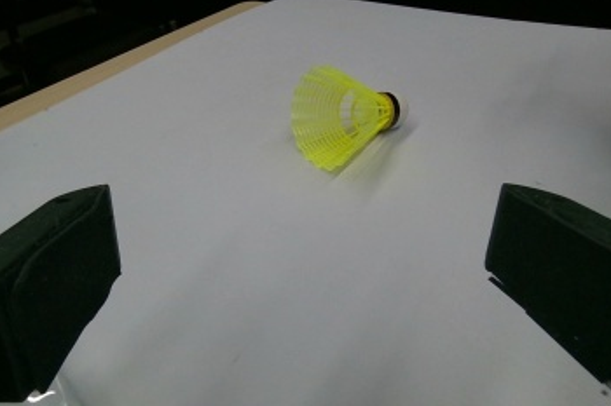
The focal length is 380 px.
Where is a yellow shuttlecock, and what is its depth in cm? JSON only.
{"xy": [343, 114], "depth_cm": 27.8}
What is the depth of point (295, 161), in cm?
26.1
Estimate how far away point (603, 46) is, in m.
0.361
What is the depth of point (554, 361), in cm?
15.4
